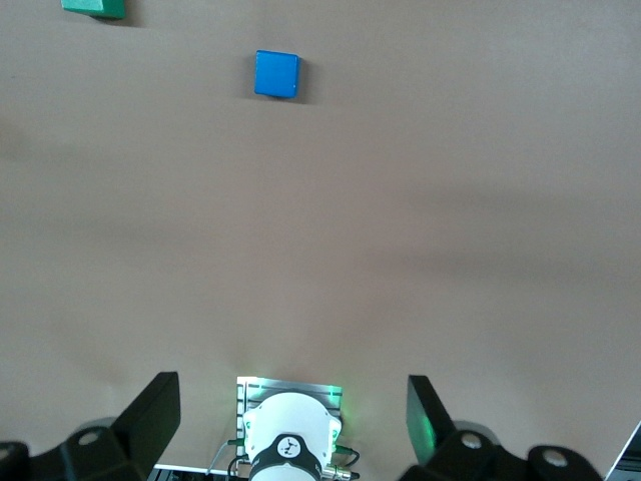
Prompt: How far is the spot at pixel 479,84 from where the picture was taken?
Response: Roughly 20 inches.

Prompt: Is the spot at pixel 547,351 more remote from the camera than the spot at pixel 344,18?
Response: Yep.

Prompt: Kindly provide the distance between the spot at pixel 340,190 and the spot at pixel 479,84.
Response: Roughly 9 inches.

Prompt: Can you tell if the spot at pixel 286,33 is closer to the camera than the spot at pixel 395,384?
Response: Yep.

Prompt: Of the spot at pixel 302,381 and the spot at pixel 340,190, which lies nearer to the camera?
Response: The spot at pixel 340,190.

